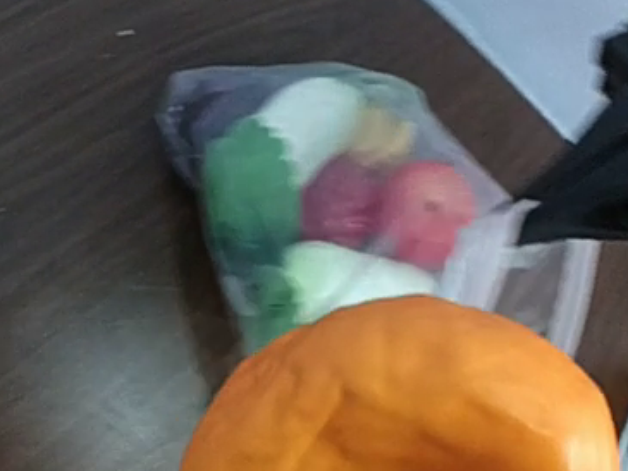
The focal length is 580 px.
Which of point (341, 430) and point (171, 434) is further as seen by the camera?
point (171, 434)

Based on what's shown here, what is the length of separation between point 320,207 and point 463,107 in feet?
0.873

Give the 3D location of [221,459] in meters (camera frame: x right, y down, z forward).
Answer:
(-0.015, 0.036, 0.088)

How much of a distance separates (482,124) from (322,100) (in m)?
0.257

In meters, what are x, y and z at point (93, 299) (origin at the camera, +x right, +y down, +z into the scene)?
(-0.137, 0.040, 0.341)

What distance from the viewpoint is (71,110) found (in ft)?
1.277

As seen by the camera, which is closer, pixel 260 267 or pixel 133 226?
pixel 260 267

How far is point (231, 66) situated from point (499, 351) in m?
0.421

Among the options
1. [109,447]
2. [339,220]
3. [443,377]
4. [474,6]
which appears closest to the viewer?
[443,377]

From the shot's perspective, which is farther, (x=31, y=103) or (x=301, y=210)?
(x=31, y=103)

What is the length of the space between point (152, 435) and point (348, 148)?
214 millimetres

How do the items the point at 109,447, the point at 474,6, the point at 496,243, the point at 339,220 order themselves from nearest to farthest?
the point at 496,243
the point at 109,447
the point at 339,220
the point at 474,6

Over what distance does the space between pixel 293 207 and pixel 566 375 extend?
233 millimetres

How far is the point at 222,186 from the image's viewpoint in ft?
1.013

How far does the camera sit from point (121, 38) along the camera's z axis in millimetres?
432

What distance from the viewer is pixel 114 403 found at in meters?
0.319

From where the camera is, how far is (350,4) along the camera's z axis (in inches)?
21.78

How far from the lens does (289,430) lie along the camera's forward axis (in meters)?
0.085

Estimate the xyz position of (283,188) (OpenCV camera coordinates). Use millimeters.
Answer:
(-16, -25, 304)

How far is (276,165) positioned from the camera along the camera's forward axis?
1.001ft

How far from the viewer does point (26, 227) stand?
0.342 metres

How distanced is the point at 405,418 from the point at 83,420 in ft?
0.925

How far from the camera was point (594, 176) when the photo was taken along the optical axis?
0.639 ft
